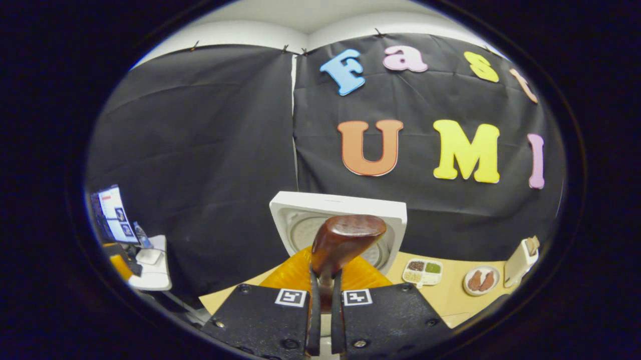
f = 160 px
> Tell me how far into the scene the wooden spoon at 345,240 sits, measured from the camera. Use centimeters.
Depth: 6.8 cm.
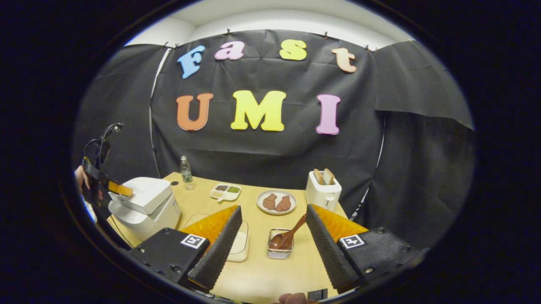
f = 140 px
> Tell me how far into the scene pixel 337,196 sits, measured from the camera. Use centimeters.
Depth: 51.5 cm.
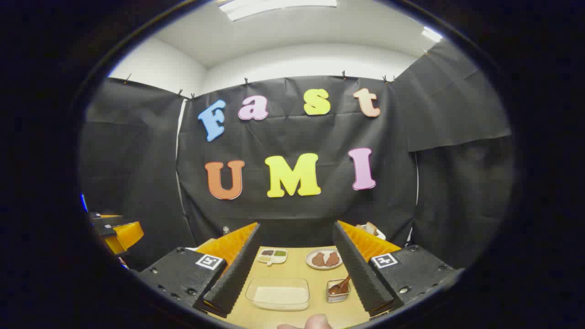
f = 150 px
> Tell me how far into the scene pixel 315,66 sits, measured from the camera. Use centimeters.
Depth: 122.3 cm.
